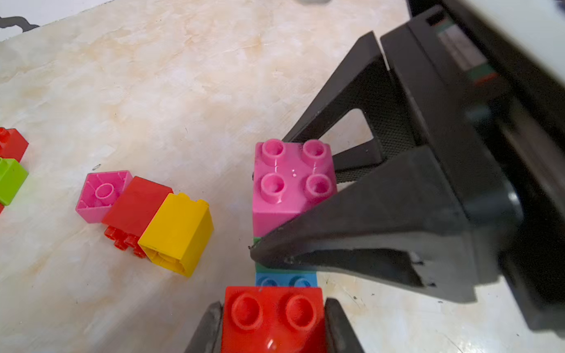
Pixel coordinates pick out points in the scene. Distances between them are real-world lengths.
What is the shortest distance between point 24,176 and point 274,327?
10.58 inches

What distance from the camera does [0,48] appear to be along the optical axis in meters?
0.33

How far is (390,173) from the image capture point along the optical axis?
78 mm

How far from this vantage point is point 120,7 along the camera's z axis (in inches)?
16.40

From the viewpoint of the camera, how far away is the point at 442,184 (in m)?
0.07

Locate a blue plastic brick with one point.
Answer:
(285,280)

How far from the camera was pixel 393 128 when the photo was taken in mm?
121

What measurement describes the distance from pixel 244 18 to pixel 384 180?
1.385ft

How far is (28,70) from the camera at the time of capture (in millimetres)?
312

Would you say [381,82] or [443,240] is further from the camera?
[381,82]

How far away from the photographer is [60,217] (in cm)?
21.1

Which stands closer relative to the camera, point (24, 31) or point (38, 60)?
point (38, 60)

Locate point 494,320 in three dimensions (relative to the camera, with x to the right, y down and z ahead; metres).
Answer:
(0.140, 0.089, 0.195)

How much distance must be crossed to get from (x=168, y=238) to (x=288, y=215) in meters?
0.11

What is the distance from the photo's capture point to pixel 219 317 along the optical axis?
8.2cm

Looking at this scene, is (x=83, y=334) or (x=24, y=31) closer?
(x=83, y=334)

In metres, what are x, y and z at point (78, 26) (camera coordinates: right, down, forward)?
(-0.300, -0.207, 0.379)

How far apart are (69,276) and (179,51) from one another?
278 mm
